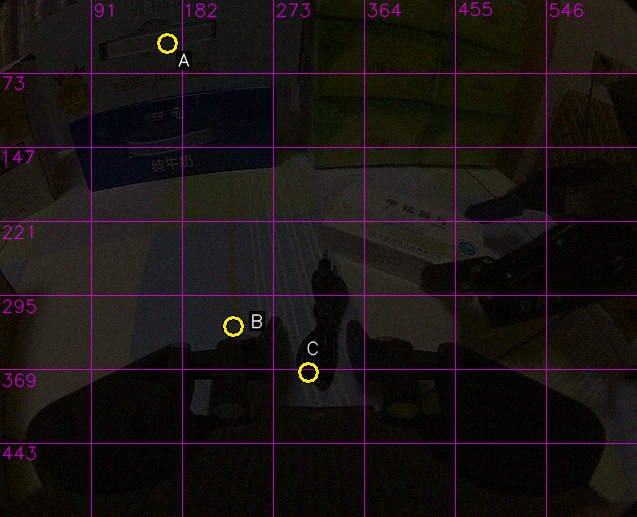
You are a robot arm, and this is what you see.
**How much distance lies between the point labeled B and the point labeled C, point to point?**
5.5 cm

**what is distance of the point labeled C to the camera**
14.9 cm

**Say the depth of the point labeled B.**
17.2 cm

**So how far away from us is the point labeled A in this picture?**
19.2 cm

